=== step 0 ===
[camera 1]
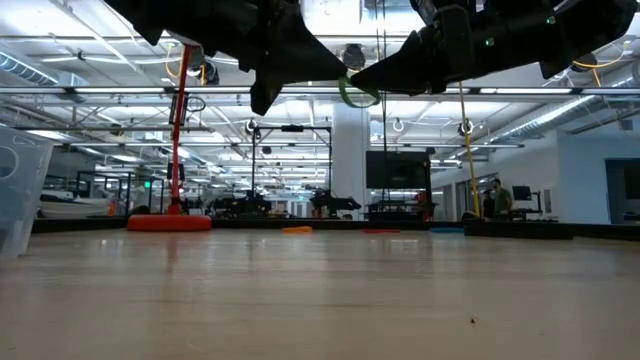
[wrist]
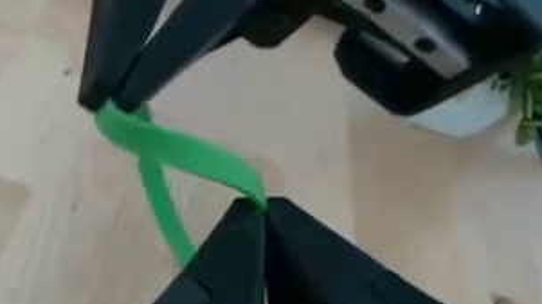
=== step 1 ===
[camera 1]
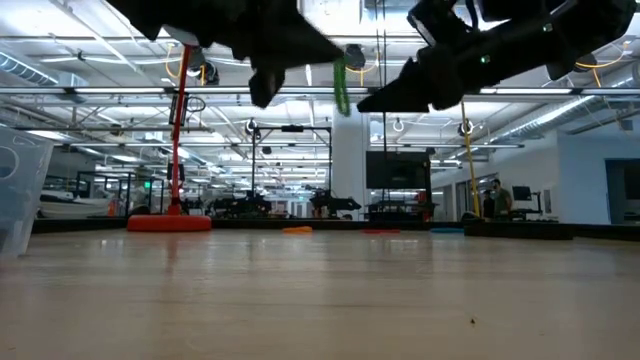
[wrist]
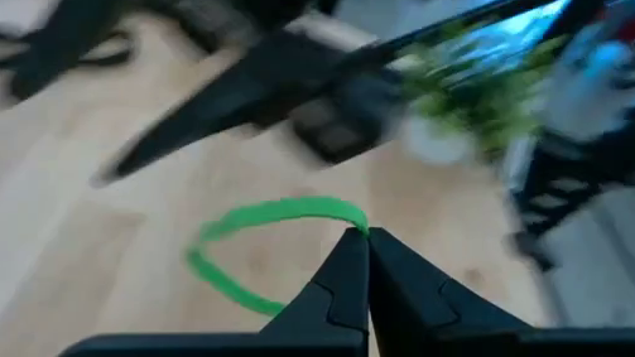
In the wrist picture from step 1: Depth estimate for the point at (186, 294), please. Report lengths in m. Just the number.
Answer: 0.270
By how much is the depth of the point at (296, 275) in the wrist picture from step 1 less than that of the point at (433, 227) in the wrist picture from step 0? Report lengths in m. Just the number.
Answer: 0.092
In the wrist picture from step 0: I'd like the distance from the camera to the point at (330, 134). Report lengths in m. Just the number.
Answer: 0.423
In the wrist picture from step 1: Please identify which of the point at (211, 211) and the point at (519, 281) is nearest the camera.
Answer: point at (211, 211)
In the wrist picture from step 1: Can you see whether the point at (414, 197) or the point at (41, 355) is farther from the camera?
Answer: point at (414, 197)
